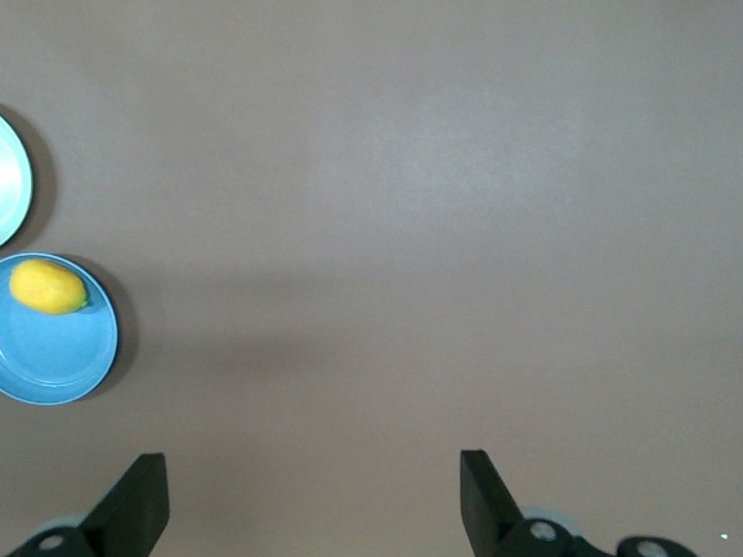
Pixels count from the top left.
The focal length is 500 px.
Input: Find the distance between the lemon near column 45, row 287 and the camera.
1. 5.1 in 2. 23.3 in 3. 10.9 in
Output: 2.
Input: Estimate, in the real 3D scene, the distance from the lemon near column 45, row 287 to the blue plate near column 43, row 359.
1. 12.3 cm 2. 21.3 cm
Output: 1.
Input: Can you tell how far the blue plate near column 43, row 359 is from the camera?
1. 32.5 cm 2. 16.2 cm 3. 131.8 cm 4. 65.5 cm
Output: 4.
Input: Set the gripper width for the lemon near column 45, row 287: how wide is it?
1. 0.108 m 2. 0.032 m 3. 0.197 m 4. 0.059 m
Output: 4.
